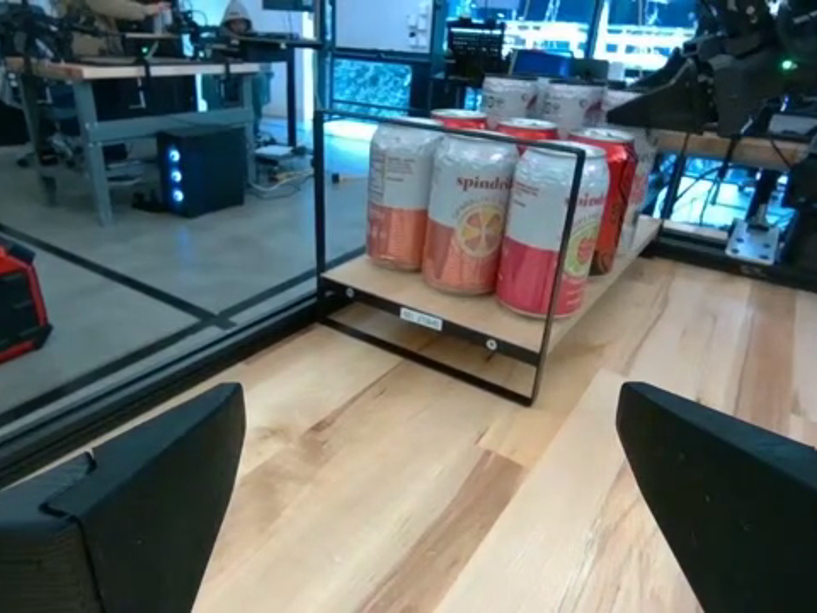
Query: To put a marker next to the red can near x=620, y=142 on the side farthest from the white Spindrift can near x=404, y=145, should it go on the right or left of the red can near x=620, y=142 in the photo?
Result: Right
Query: From the camera's view, a person staring at the red can near x=620, y=142 hears 'look at the white Spindrift can near x=404, y=145'. Which way do they turn, right or left?
Result: Left
